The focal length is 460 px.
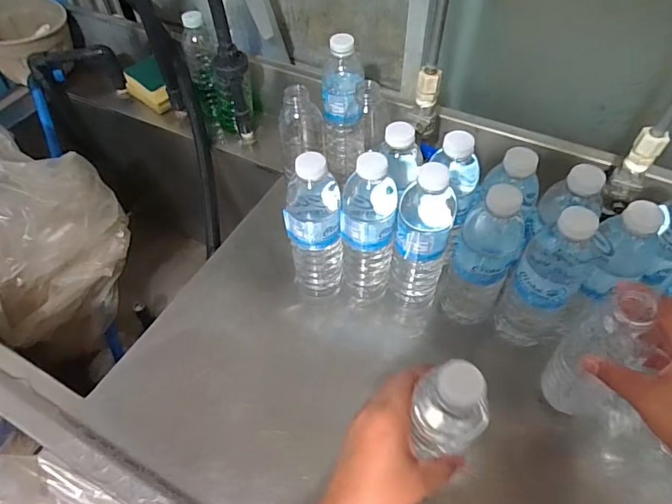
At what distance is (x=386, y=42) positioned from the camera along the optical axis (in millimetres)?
773

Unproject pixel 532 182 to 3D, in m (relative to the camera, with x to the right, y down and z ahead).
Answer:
(0.207, -0.073, 0.483)

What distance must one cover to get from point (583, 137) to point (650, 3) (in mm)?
224

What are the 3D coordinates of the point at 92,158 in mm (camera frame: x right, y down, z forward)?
(-514, -198, 969)

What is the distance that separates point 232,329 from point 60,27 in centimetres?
74.2

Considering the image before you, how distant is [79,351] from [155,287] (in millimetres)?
239

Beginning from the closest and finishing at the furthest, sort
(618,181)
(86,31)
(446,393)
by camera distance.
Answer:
1. (446,393)
2. (618,181)
3. (86,31)

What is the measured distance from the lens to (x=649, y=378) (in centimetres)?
33.3

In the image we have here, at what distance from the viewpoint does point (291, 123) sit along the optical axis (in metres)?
0.562

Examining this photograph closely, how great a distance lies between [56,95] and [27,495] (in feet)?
2.382

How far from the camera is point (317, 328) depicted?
58.6 cm

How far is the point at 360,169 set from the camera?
1.518 feet

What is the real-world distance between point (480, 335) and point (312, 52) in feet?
2.012

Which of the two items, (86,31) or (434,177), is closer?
(434,177)

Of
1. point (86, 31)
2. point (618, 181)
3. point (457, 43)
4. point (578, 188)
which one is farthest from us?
point (86, 31)

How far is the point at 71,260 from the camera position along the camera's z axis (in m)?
0.769

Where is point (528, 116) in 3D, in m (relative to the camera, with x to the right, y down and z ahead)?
(0.294, -0.207, 0.702)

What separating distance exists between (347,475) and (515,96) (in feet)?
1.955

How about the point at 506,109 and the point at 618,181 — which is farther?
the point at 506,109

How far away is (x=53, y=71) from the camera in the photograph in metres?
0.873

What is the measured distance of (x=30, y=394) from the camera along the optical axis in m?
0.531

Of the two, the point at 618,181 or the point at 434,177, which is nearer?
the point at 434,177

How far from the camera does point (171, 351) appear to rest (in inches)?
21.80
